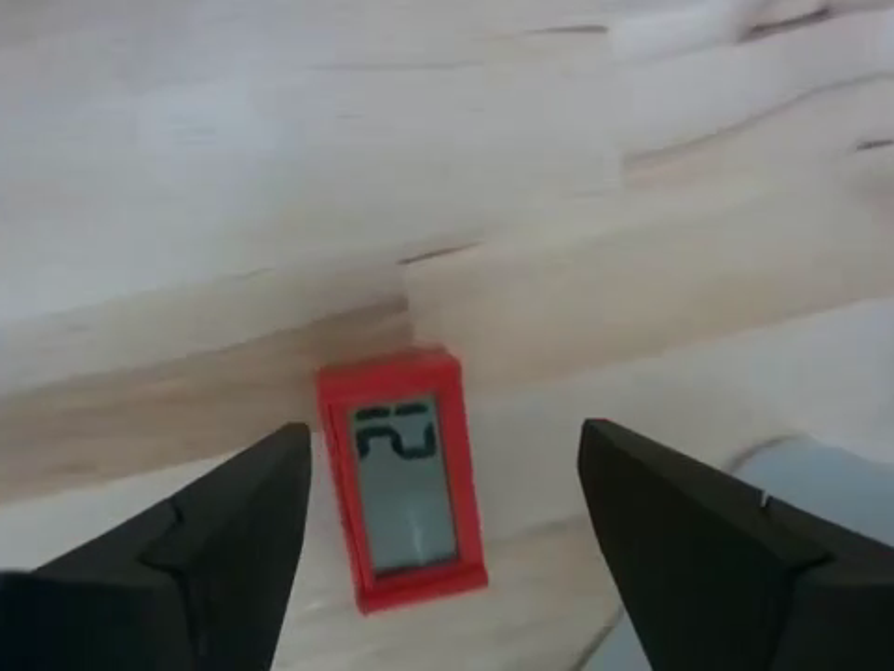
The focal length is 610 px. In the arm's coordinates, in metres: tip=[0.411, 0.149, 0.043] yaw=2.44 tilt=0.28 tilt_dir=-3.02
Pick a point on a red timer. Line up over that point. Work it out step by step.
Red timer: pixel (392, 403)
Where the gripper would land: (415, 402)
Error right in the picture ≈ -0.006 m
Error up in the picture ≈ 0.000 m
Picture right, in the arm's axes = (cos(yaw), sin(yaw)) = (cos(2.44), sin(2.44)) = (-0.764, 0.645)
Picture up, in the arm's axes = (-sin(yaw), cos(yaw)) = (-0.645, -0.764)
Move = error right × picture right + error up × picture up = -0.006 × (-0.764, 0.645) + 0.000 × (-0.645, -0.764) = (0.005, -0.004) m
Target = tip + move = (0.411, 0.149) + (0.005, -0.004) = (0.416, 0.145) m
Distance to move = √(0.005² + (-0.004)²) = 0.006 m
Lined up already (within 0.02 m)? 0.006 < 0.02, so yes
